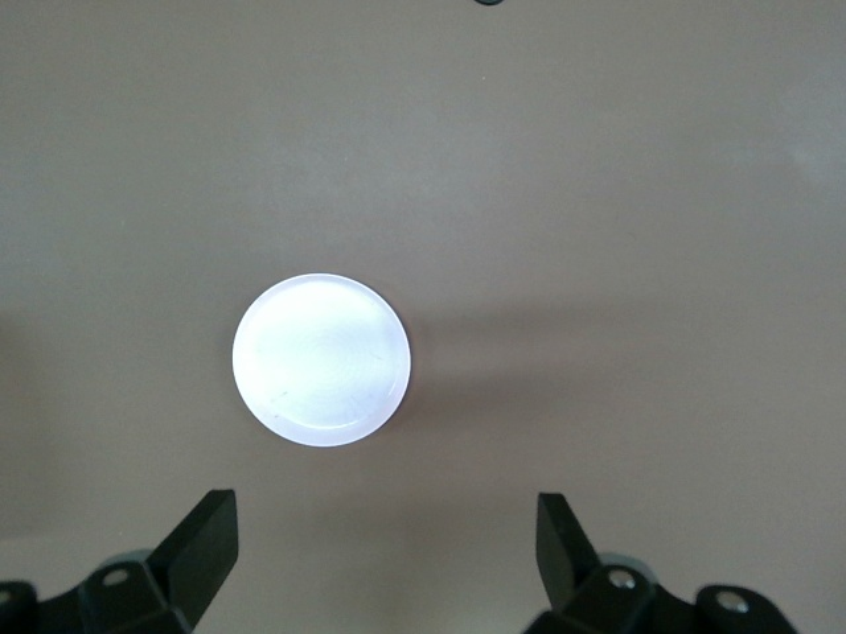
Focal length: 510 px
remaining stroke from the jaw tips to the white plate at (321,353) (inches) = 15
